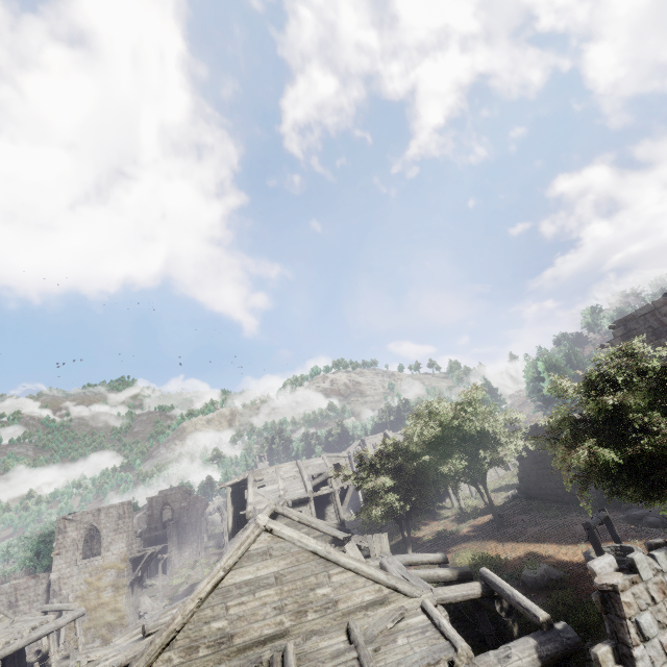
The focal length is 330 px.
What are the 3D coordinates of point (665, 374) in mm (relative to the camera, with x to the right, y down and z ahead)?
(9308, 1154, 9352)

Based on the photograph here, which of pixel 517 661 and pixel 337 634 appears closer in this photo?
pixel 517 661

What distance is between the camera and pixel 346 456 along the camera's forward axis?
33.1 meters

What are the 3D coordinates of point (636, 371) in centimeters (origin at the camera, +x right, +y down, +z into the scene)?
(926, 116, 1020)

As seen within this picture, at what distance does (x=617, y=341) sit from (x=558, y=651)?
1500 cm

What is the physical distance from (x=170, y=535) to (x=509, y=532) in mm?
49214

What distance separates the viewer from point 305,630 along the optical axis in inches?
375

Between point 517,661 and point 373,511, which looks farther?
point 373,511

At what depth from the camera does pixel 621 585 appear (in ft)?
23.6

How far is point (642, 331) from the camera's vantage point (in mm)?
16234

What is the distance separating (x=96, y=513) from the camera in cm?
3297

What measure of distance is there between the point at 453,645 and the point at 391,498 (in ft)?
40.5

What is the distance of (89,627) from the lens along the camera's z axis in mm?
29281

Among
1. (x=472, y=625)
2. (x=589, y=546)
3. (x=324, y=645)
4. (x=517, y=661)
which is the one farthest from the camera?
(x=589, y=546)

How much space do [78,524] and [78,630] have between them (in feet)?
41.4

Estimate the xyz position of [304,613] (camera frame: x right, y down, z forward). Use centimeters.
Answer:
(-83, 811, 966)

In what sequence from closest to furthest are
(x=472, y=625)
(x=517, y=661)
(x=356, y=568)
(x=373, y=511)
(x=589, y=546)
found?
1. (x=517, y=661)
2. (x=356, y=568)
3. (x=472, y=625)
4. (x=589, y=546)
5. (x=373, y=511)

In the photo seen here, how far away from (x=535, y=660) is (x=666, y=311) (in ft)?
50.6

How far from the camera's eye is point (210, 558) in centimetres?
5106

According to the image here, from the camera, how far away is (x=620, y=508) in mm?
18984

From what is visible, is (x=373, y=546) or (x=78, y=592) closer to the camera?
(x=373, y=546)

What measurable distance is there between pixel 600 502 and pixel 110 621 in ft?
132

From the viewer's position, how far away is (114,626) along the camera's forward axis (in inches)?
1168
